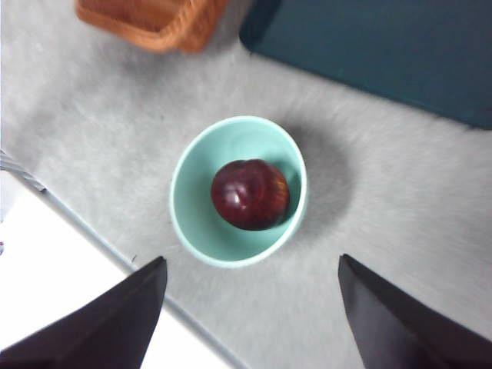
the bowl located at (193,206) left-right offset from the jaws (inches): 2.2 to the left
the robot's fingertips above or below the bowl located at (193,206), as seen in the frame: below
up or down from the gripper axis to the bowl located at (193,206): down
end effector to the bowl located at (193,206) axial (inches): 7.5
